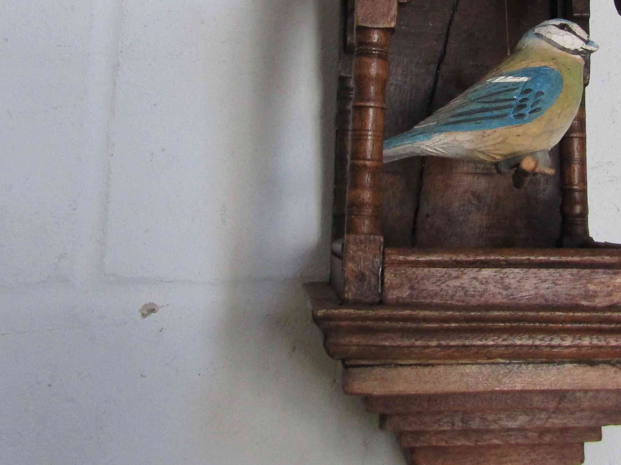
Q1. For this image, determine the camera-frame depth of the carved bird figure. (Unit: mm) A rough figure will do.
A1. 580

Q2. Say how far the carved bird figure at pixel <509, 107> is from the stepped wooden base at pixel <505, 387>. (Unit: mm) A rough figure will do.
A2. 145

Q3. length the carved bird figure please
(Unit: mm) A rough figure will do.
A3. 130

